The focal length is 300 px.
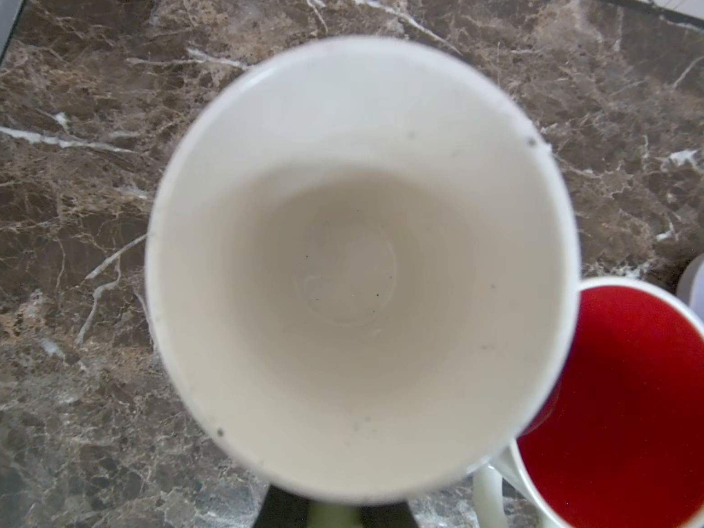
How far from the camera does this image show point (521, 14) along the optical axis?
0.222 metres

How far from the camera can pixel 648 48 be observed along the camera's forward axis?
231 millimetres

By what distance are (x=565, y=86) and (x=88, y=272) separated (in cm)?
32.6

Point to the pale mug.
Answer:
(352,257)

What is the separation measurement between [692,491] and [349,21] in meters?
0.273

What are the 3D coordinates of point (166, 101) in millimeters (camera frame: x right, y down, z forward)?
(-118, -96, 185)

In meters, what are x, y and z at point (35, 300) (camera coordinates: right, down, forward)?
(-0.183, 0.020, 0.163)

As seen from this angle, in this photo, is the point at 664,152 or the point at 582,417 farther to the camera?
the point at 664,152

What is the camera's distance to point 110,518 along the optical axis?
15.5 cm

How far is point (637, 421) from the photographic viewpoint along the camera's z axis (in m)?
0.137

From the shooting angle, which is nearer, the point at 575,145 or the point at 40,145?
the point at 40,145

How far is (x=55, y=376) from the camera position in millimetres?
160

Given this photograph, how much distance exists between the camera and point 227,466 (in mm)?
164

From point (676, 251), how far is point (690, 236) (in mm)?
15

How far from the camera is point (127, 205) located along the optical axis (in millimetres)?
175

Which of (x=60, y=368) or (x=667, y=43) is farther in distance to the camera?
(x=667, y=43)

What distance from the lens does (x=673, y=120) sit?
0.226 m
